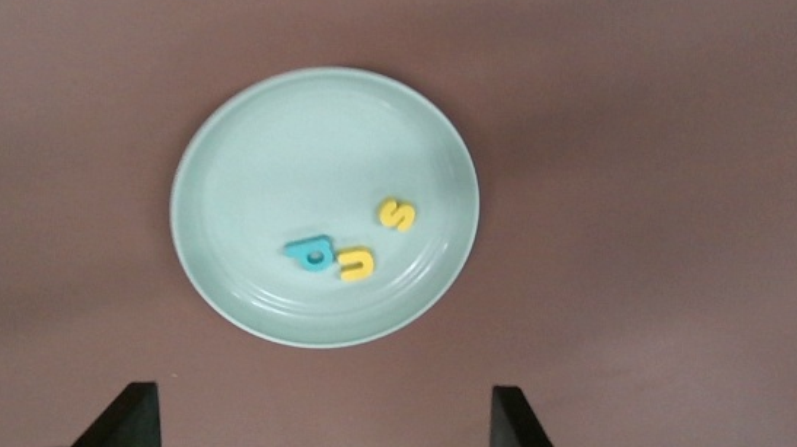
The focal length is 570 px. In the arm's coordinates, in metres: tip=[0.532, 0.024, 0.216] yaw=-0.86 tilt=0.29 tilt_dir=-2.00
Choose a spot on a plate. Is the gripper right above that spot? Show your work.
Plate: at (287, 176)
Where the gripper would land: (304, 160)
Error right in the picture: about -0.011 m
Error up in the picture: about -0.010 m
Picture right, in the arm's axes = (cos(yaw), sin(yaw)) = (cos(-0.86), sin(-0.86)) = (0.652, -0.758)
Picture up, in the arm's axes = (-sin(yaw), cos(yaw)) = (0.758, 0.652)
Move = error right * picture right + error up * picture up = -0.011 * (0.652, -0.758) + (-0.010) * (0.758, 0.652) = (-0.015, 0.002) m
New position = tip + move = (0.532, 0.024) + (-0.015, 0.002) = (0.517, 0.026) m
Distance to move = sqrt((-0.015)^2 + 0.002^2) = 0.015 m
Lined up (within 0.02 m)? 0.015 < 0.02, so yes
